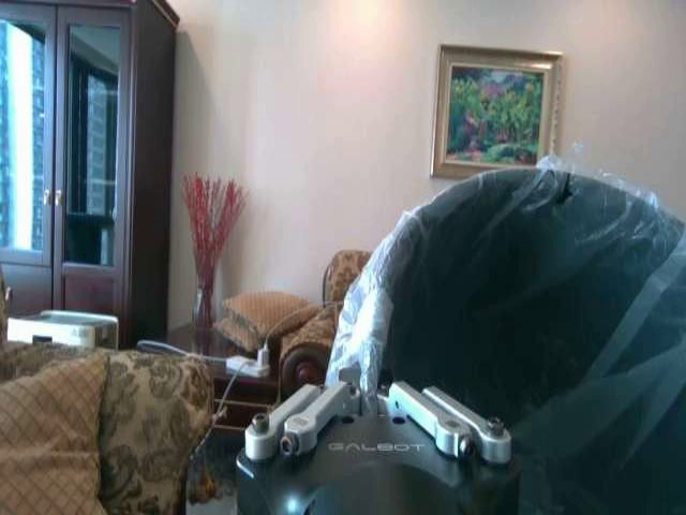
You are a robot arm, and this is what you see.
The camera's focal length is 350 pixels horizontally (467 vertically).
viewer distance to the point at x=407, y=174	2.438 metres.
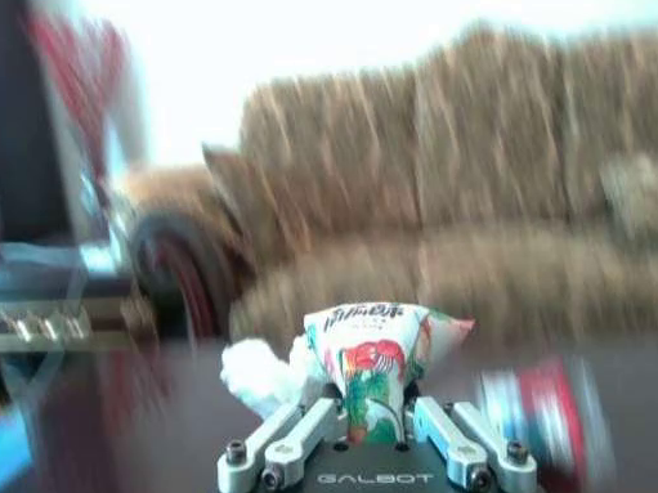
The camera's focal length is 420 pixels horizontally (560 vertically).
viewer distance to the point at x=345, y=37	2.009 metres.
